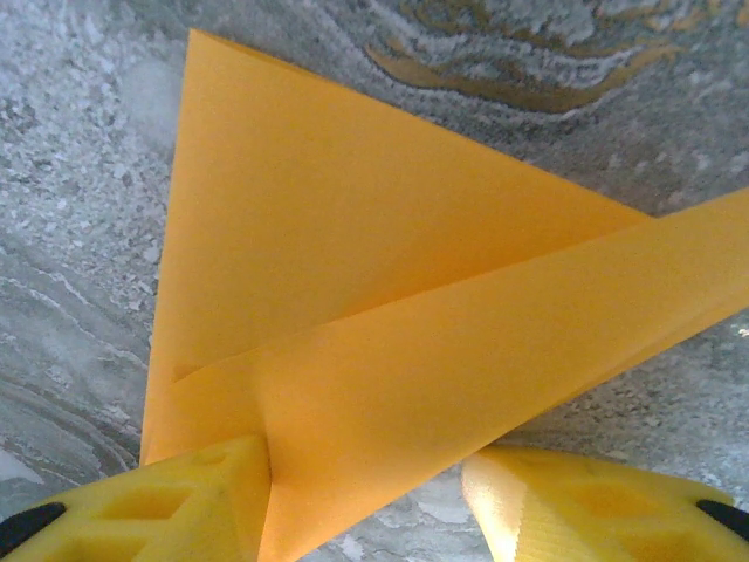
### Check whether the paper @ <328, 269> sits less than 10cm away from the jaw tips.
Yes.

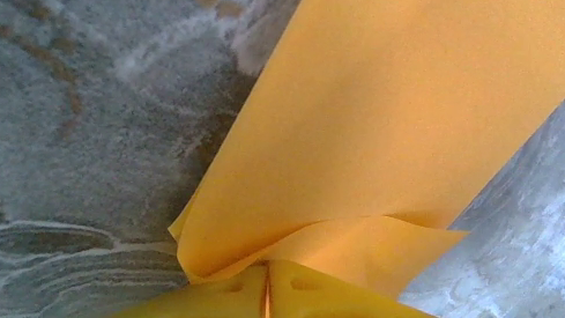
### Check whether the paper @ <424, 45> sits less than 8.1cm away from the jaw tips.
Yes.

